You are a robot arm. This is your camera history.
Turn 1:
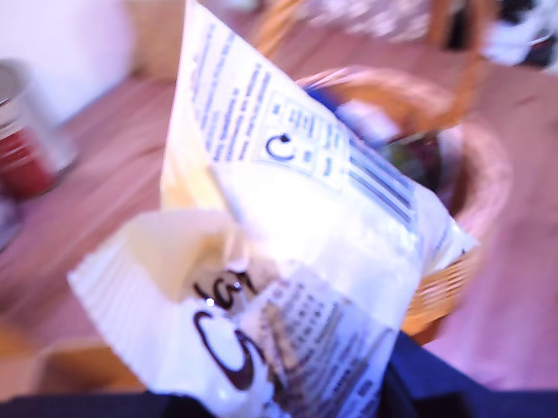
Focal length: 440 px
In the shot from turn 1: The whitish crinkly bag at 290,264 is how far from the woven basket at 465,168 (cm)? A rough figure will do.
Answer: About 28 cm
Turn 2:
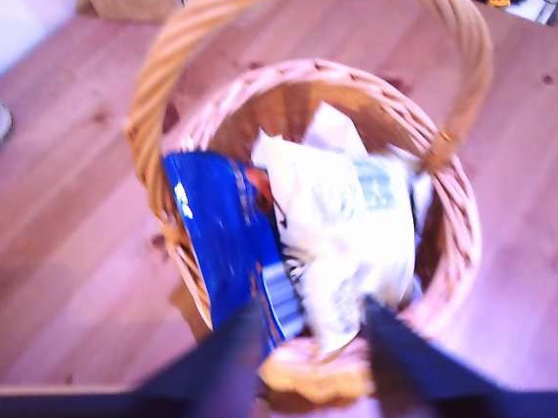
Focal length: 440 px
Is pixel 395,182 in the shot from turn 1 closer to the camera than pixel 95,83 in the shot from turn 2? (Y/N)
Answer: Y
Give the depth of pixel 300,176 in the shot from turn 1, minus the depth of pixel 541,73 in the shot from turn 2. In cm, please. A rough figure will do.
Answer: -35 cm
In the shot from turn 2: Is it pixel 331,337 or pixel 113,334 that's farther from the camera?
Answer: Pixel 113,334
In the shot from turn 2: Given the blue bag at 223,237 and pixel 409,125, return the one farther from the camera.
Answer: Pixel 409,125
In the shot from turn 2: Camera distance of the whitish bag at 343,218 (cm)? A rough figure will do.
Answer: About 22 cm
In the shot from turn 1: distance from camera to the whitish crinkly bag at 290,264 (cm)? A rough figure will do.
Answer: About 8 cm
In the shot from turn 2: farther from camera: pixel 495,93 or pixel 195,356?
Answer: Pixel 495,93
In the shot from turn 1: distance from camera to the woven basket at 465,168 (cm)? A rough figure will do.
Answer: About 32 cm
